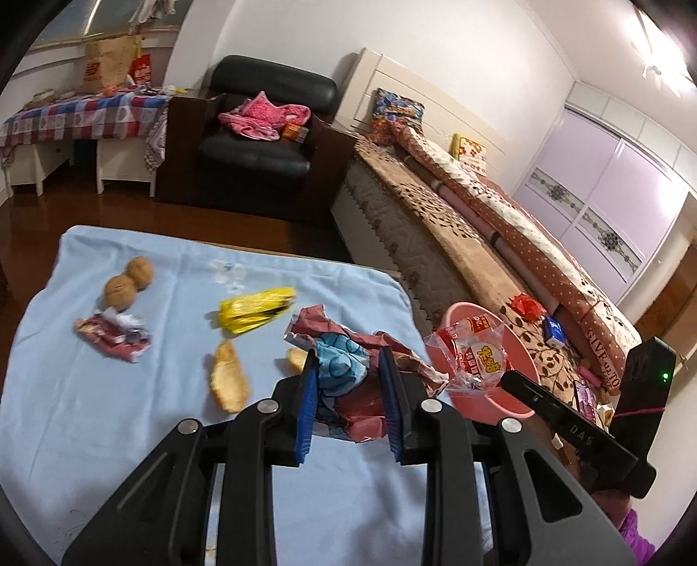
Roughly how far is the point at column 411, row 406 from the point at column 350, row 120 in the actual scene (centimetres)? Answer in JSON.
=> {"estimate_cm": 188.1}
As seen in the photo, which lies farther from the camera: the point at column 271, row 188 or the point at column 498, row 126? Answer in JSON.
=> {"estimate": "point at column 498, row 126"}
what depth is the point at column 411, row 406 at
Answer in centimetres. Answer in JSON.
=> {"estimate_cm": 8.2}
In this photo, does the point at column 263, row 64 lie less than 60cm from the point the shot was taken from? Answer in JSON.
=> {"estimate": false}
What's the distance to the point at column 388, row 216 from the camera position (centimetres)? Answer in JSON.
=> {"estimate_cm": 96.5}
